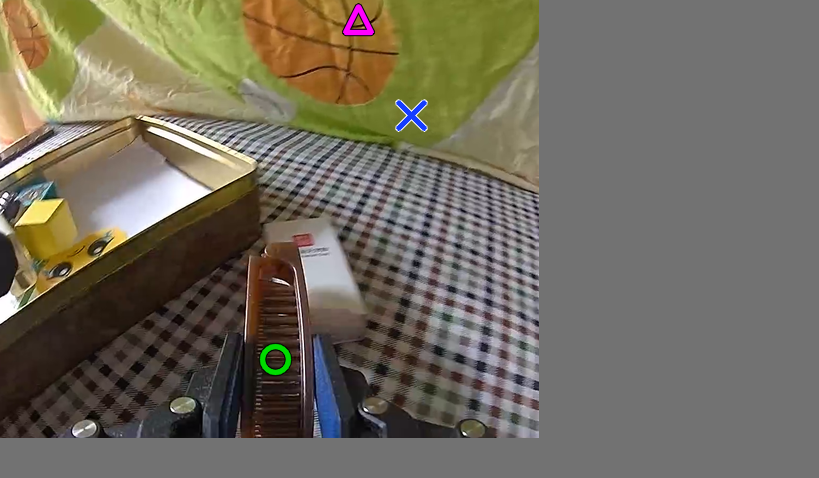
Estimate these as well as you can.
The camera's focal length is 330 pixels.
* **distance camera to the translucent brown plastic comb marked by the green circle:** 11 cm
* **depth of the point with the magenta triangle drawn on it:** 25 cm
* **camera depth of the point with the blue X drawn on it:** 29 cm
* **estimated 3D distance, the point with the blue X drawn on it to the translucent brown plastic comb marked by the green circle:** 27 cm
